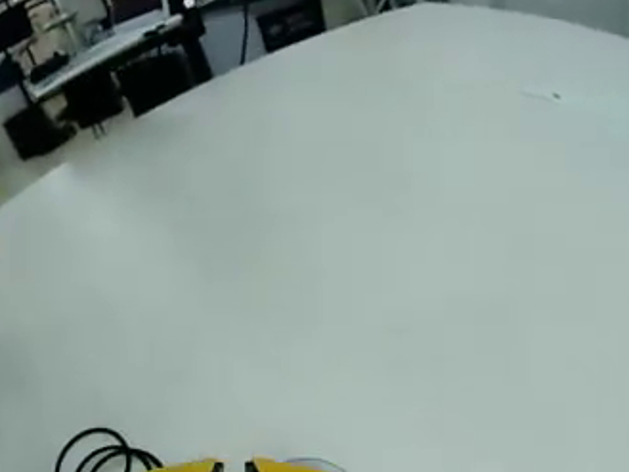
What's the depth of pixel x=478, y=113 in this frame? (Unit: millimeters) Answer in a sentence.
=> Looking through the camera, pixel x=478, y=113 is about 363 mm away.
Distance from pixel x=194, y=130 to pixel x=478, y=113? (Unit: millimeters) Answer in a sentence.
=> The distance of pixel x=478, y=113 from pixel x=194, y=130 is about 310 mm.
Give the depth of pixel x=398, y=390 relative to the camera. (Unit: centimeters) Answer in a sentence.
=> The distance from the camera to pixel x=398, y=390 is 16.5 cm.
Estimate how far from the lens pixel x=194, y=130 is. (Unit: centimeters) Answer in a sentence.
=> Pixel x=194, y=130 lies at roughly 44.0 cm from the camera.
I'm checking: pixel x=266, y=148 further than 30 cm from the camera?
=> Yes
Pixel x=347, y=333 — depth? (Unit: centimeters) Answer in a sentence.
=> The estimated depth of pixel x=347, y=333 from the camera is 19.4 cm.
